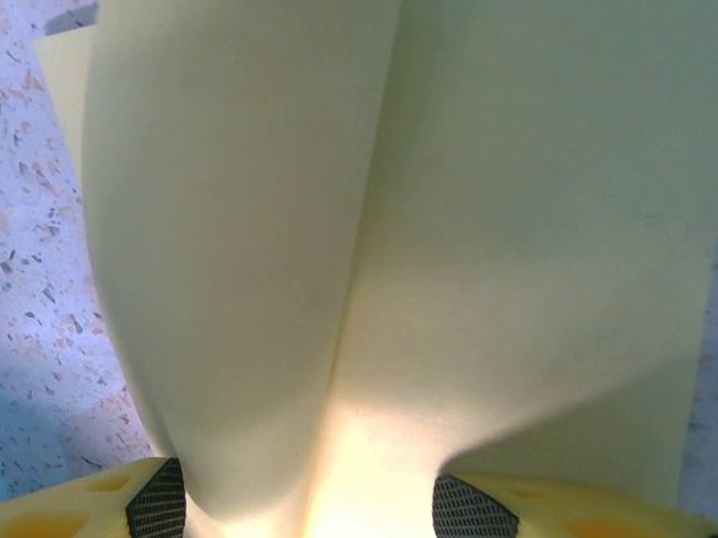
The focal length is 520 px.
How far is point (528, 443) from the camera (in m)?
0.079
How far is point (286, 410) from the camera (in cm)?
9.3
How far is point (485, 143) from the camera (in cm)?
6.4
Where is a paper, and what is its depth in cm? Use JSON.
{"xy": [518, 317], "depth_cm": 7.2}
